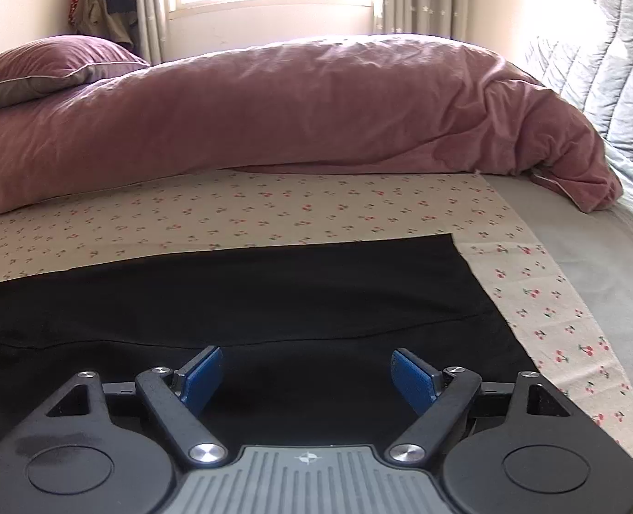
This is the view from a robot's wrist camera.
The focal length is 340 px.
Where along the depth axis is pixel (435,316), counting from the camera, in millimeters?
282 mm.
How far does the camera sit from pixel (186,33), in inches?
74.4 in from the camera.
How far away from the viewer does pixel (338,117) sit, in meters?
The camera is 0.470 m from pixel (338,117).
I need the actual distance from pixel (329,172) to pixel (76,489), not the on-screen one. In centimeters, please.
My estimate is 51.0 cm.
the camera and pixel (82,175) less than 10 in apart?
no
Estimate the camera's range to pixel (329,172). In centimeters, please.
Depth: 51.3 cm.
